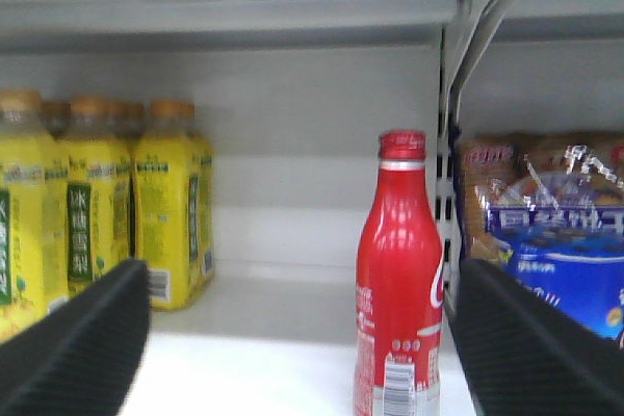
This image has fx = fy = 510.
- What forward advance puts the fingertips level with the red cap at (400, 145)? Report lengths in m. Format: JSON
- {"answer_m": 0.182}
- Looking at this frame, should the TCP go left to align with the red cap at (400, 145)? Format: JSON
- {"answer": false}
